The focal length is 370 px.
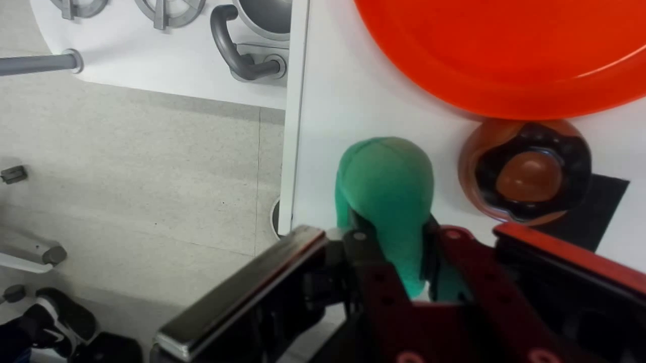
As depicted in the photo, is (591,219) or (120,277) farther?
(120,277)

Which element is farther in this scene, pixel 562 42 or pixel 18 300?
pixel 18 300

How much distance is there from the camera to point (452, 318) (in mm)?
91

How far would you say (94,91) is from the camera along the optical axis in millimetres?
1179

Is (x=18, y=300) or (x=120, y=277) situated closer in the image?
(x=120, y=277)

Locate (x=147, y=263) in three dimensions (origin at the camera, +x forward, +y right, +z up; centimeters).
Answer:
(139.5, -65.7, -31.3)

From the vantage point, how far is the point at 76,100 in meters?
1.203

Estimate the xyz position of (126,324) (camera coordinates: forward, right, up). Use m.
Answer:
(1.541, -0.812, -0.598)

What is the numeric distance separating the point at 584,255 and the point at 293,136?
0.164 meters

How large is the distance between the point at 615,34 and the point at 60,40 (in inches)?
31.00

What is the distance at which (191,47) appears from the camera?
60.7 cm

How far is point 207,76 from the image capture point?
24.39 inches

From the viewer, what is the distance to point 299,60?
21.7 cm

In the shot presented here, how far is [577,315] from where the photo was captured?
0.330 feet

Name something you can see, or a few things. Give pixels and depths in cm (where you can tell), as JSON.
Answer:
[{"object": "pee plush toy", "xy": [386, 177], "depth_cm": 14.9}, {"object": "black square", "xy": [600, 212], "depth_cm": 20.7}, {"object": "plate", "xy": [504, 60], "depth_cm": 18.5}, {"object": "black scalloped ring", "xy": [532, 177]}, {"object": "toy faucet", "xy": [247, 60]}]

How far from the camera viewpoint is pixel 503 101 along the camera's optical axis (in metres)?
0.181

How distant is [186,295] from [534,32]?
146.7cm

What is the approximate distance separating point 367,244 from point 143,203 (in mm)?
1342
